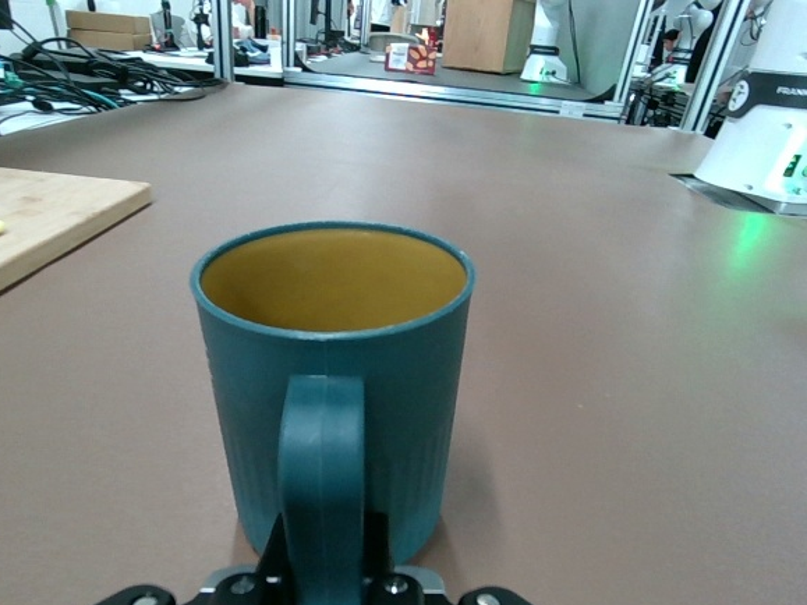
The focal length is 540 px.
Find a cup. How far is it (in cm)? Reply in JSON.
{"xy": [335, 319], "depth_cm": 18.8}
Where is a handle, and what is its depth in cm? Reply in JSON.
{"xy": [322, 424], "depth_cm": 11.0}
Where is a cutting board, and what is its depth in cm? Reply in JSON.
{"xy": [52, 212], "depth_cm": 41.0}
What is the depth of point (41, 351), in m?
0.275
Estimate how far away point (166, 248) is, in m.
0.408
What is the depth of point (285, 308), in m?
0.180
